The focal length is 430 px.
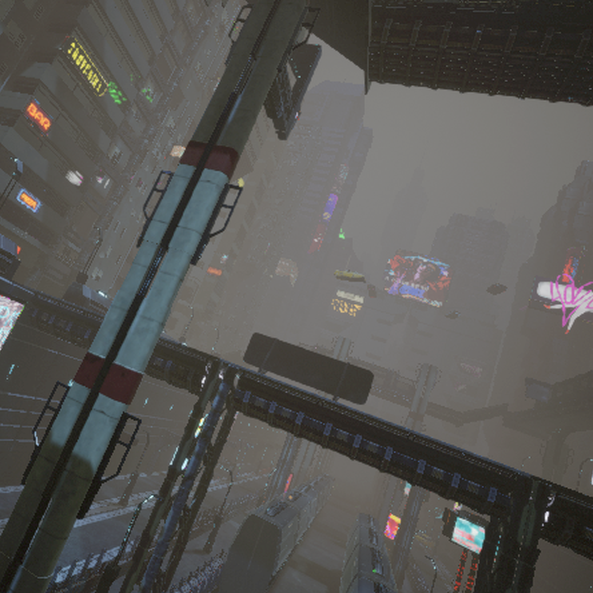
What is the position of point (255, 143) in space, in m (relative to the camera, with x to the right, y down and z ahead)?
(-6.83, -24.08, 66.91)

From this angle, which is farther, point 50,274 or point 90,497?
point 50,274

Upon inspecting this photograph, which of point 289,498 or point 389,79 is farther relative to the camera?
point 289,498

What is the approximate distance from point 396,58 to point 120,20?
2864 cm

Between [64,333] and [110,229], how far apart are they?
2683cm

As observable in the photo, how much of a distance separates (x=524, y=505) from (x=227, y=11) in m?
63.9

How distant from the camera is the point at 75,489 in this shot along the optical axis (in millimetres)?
12626

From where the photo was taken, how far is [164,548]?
1851cm

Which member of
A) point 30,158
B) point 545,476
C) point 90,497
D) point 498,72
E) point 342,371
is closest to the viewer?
point 90,497

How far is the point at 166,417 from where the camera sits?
4583 cm

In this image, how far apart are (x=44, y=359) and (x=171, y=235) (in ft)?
56.4

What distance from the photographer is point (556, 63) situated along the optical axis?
19114 millimetres

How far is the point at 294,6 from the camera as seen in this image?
59.6 feet

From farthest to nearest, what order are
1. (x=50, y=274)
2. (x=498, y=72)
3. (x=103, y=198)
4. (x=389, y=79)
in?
(x=103, y=198), (x=50, y=274), (x=389, y=79), (x=498, y=72)

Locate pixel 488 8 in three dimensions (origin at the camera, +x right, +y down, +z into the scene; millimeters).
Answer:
(7826, -12023, 18914)

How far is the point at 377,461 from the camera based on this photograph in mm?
19011

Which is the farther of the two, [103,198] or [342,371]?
[103,198]

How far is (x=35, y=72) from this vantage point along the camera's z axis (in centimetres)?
3053

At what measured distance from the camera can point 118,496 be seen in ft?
110

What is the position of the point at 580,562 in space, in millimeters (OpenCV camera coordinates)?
(23318, 22312, 39127)

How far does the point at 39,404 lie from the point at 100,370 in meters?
17.3

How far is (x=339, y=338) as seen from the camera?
75053 millimetres

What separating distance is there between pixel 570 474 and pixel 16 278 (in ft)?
304
